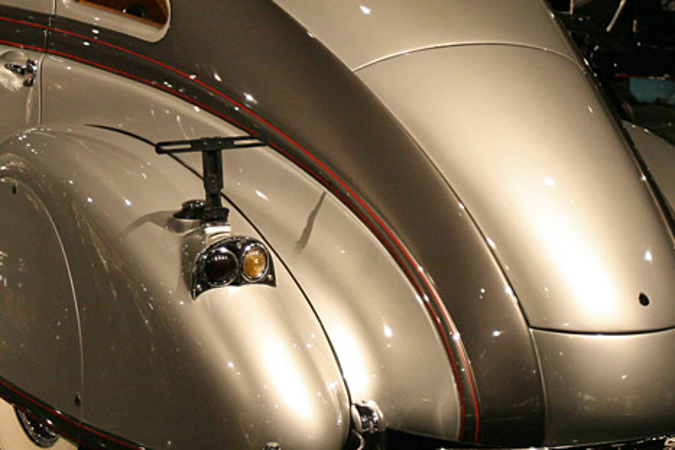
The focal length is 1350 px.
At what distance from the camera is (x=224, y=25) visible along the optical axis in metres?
3.34

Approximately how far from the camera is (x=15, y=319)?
3.27 metres

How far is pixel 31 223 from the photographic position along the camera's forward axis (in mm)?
3204

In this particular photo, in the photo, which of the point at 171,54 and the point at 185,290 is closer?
the point at 185,290

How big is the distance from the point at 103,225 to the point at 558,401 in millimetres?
1076

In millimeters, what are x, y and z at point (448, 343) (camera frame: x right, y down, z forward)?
(245, 260, 3025)

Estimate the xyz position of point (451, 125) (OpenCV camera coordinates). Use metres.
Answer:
(0.26, -0.23, 3.14)

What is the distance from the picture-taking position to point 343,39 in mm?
3237

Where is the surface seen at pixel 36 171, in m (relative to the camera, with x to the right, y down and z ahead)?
(-0.72, -0.13, 3.23)

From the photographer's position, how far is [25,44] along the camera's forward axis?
12.3 feet

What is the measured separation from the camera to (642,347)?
303 cm

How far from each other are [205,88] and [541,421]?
1142 millimetres

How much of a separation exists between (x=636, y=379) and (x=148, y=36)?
1493 mm

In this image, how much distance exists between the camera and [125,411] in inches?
118

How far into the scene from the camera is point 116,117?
3516mm

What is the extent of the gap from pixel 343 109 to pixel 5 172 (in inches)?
33.7

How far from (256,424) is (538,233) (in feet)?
2.52

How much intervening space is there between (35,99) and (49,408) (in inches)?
37.1

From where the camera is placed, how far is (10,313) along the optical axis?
328 cm
